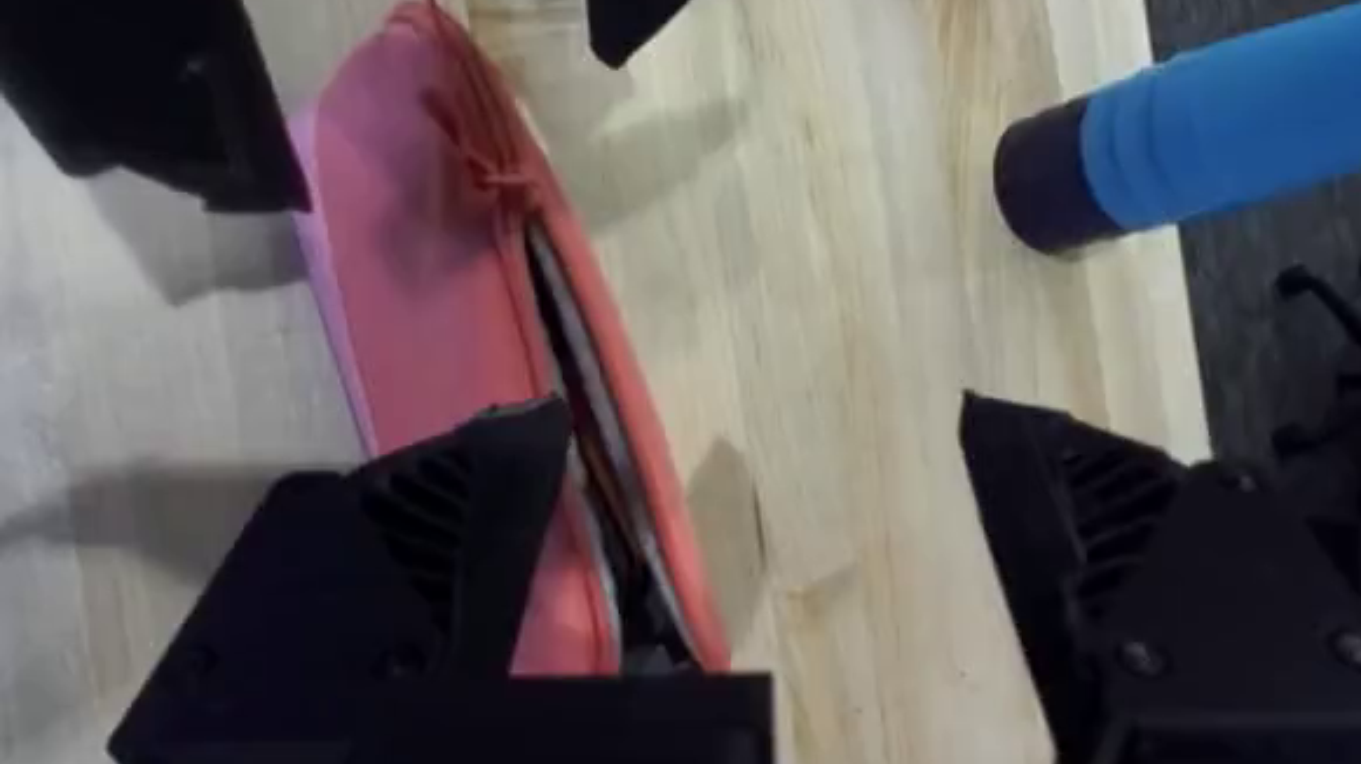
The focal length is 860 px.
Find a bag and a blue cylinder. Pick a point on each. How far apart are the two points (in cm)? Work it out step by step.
Bag: pixel (413, 301), depth ~ 24.5 cm
Blue cylinder: pixel (1252, 101), depth ~ 33.5 cm
Gap in the image plane ~ 30.4 cm
Depth gap = 33.5 - 24.5 = 9.0 cm
Straight-line distance = sqrt(gap in the image plane**2 + depth gap**2) = sqrt(30.4**2 + 9.0**2) = 31.7 cm
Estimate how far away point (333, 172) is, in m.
0.255
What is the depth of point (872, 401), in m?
0.399
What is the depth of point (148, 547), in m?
0.261
